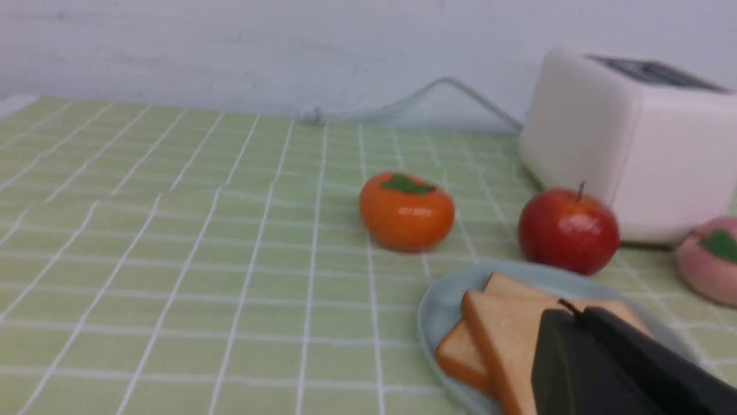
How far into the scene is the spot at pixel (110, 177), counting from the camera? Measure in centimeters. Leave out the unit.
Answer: 50.4
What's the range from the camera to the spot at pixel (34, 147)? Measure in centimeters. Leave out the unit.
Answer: 53.6
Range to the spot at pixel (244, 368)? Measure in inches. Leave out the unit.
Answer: 12.3
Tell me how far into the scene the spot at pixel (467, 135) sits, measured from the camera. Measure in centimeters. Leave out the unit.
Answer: 75.7
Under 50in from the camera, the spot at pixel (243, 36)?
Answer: Yes
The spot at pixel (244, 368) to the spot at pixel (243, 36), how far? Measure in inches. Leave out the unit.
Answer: 22.0
